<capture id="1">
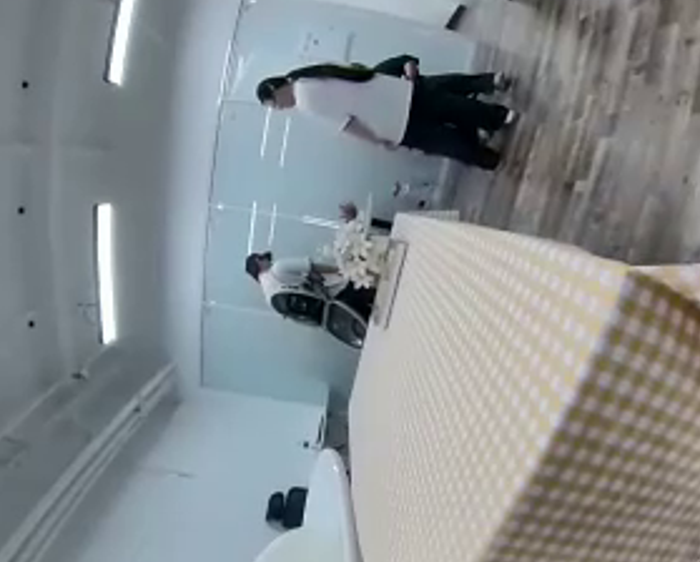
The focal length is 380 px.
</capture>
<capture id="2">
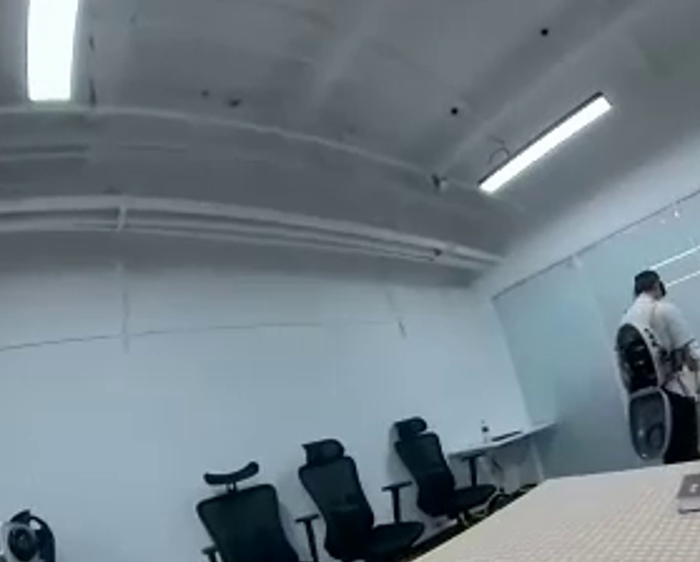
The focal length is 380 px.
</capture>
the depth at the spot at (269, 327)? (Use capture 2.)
289cm

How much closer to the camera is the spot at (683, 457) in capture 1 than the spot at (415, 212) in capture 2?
408cm

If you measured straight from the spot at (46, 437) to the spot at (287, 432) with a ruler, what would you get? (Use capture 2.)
156cm

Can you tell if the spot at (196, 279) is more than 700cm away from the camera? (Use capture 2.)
no

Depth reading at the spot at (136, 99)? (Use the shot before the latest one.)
378cm

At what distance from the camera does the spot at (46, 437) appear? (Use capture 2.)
174cm

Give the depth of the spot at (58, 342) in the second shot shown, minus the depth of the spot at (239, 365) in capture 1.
-225cm

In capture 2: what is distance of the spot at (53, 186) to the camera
251cm

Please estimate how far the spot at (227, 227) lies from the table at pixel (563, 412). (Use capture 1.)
413cm

